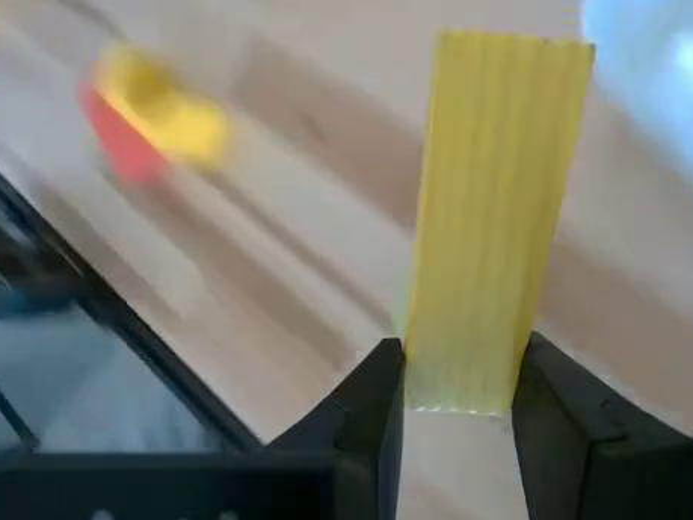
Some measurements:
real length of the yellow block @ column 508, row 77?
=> 6.6cm.
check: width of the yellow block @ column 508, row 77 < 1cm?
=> No.
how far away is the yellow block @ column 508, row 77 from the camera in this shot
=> 7.4cm.
